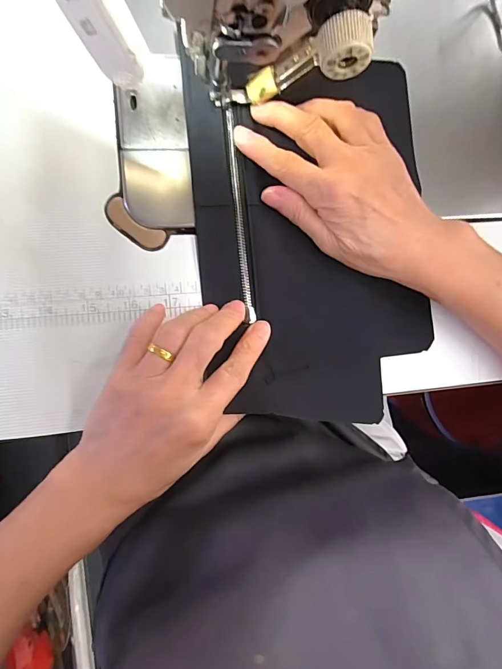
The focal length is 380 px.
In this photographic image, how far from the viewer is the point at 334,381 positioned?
0.844 ft

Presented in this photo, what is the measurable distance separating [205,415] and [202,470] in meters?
0.158

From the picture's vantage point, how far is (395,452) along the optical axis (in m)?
0.466

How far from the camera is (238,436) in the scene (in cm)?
37.6

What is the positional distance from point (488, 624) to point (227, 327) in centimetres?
18.1

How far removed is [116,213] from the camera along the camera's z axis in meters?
0.248

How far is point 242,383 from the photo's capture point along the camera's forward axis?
0.233m

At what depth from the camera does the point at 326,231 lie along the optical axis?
0.246 metres

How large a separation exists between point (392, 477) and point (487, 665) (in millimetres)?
112

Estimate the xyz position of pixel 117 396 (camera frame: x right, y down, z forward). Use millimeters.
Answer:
(-75, 35, 214)

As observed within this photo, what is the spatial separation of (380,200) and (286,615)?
0.731 feet

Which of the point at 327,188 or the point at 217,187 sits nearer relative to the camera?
the point at 327,188

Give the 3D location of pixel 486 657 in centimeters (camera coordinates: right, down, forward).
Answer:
(9.2, 12.6, 15.0)

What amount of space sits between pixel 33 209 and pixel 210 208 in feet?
0.367

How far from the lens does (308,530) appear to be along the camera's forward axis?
0.203 m

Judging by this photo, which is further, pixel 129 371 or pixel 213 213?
pixel 213 213

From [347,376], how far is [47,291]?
201 millimetres

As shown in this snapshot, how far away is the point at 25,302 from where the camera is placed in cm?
23.7

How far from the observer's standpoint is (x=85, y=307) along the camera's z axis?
24.1 cm

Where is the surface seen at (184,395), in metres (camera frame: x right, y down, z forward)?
(-0.036, 0.033, 0.211)

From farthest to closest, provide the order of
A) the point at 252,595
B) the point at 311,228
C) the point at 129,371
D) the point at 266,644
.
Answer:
the point at 311,228
the point at 129,371
the point at 252,595
the point at 266,644

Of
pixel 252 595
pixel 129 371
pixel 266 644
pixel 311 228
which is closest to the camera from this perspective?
pixel 266 644

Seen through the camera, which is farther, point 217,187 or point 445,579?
point 217,187
